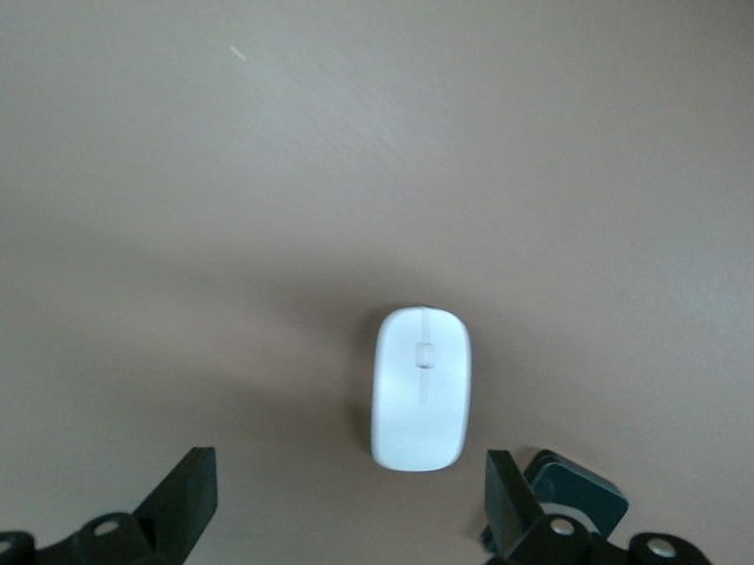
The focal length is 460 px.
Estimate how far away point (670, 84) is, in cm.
28.0
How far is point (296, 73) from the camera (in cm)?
26.7
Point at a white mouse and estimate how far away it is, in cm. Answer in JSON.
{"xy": [422, 358], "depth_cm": 28.6}
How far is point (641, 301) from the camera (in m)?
0.305
